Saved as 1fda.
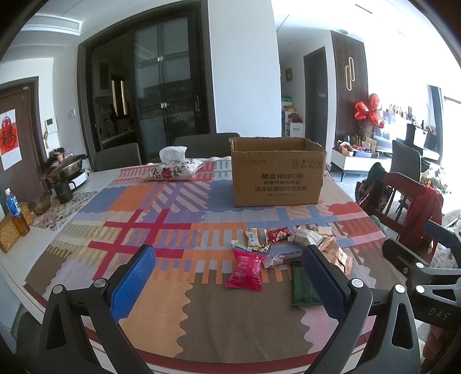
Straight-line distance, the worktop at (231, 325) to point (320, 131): 133.9 inches.
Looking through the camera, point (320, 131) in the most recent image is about 110.2 inches away.
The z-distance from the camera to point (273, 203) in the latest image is 17.7 inches.
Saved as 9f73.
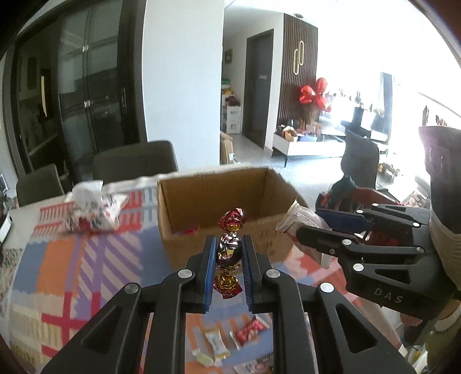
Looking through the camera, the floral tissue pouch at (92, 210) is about 14.6 inches away.
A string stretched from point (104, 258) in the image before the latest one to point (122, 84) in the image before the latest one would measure 162.9 inches.
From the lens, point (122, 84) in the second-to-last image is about 110.6 inches away.
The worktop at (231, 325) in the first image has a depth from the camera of 7.8 inches.
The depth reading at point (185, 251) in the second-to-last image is 13.0 inches.
